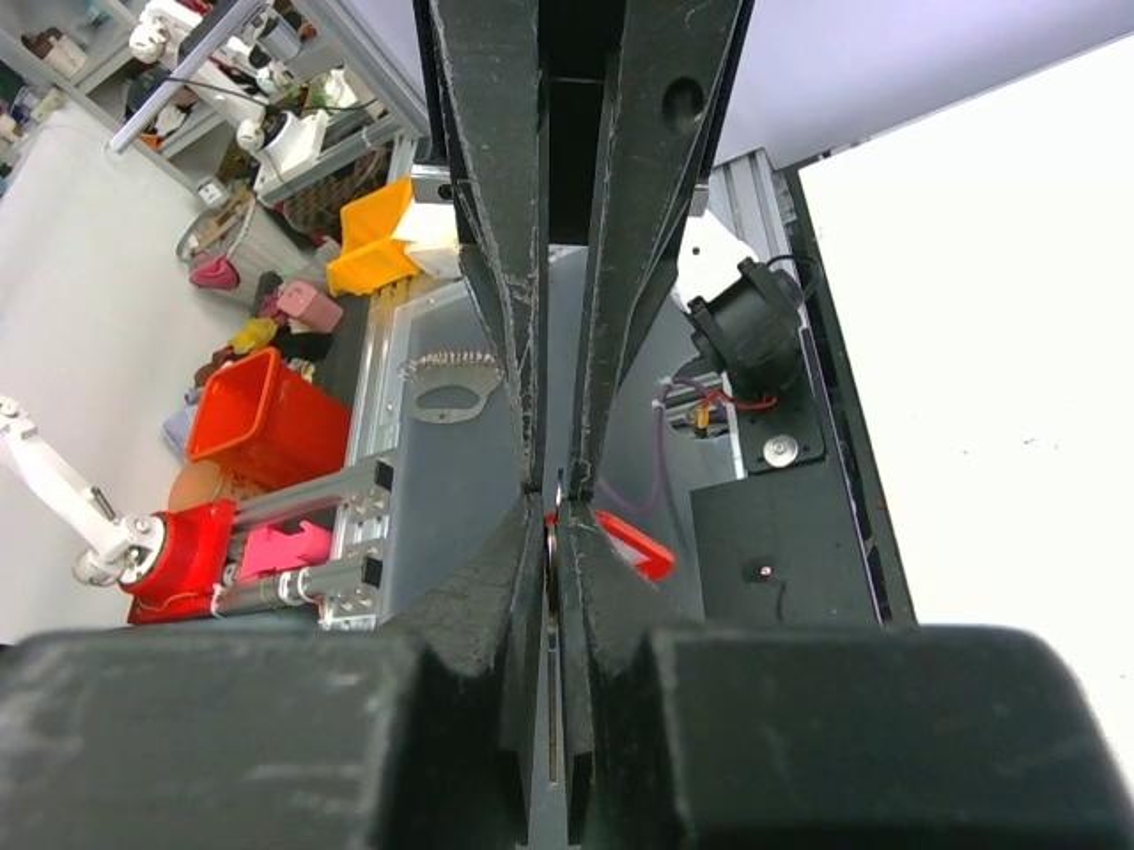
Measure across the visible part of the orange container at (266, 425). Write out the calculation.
Physical span: about 33.0 cm
Edges: (253, 480), (293, 373)
Span in the image = sqrt((293 - 253)^2 + (480 - 373)^2) = 114 px
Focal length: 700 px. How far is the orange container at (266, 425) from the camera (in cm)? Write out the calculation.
Distance = focal length * physical span / span in the image = 700 * 33.0 / 114 = 202.6 cm
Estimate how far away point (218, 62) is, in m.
1.191
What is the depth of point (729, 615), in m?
0.572
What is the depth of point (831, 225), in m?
0.696
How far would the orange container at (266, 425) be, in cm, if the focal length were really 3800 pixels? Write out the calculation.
Distance = focal length * physical span / span in the image = 3800 * 33.0 / 114 = 1100.0 cm
